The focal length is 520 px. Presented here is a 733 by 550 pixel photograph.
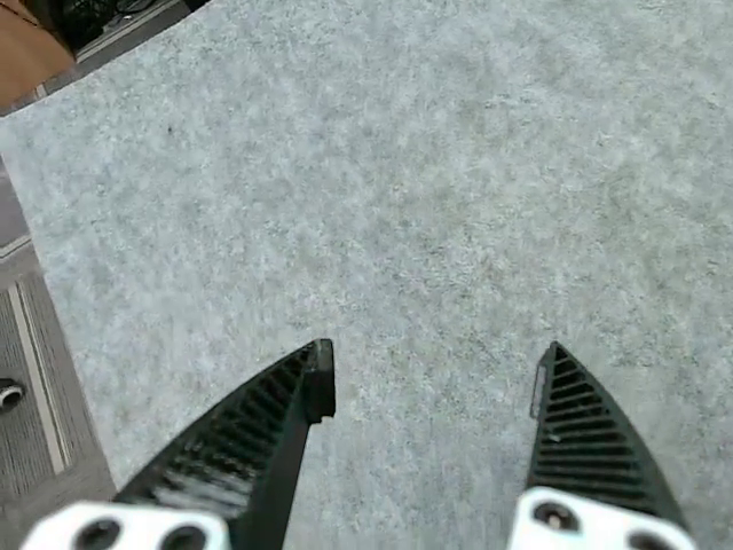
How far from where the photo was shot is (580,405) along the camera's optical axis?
0.106m

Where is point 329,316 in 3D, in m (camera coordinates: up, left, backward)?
(-0.021, 0.011, -0.240)

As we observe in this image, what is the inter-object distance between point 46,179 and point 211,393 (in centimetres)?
18.7

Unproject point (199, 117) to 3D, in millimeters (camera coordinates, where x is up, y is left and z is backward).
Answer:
(91, 91, -310)

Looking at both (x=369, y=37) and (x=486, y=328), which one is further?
(x=369, y=37)

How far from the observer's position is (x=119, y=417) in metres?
0.251

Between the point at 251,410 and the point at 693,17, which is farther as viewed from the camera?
the point at 693,17

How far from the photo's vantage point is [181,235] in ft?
0.922

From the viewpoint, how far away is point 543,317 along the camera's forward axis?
214 mm

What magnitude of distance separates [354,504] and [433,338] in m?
0.074

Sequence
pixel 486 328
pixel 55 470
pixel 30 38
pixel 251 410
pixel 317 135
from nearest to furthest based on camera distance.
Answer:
pixel 251 410, pixel 486 328, pixel 317 135, pixel 55 470, pixel 30 38

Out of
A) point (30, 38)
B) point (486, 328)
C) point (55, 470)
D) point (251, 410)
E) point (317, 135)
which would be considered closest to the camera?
point (251, 410)

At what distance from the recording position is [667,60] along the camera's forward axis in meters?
0.242

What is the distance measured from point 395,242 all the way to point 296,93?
11.6 cm

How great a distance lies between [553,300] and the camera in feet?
0.707

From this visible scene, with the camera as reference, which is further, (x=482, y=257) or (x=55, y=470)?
(x=55, y=470)

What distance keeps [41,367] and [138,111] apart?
3.972 ft

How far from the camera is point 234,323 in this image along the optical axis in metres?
0.252

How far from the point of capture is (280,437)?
3.87 inches

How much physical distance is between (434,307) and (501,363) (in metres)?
0.036

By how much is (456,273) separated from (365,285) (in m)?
0.042

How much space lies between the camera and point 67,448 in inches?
47.03

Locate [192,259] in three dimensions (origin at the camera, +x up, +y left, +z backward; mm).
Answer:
(6, 84, -273)
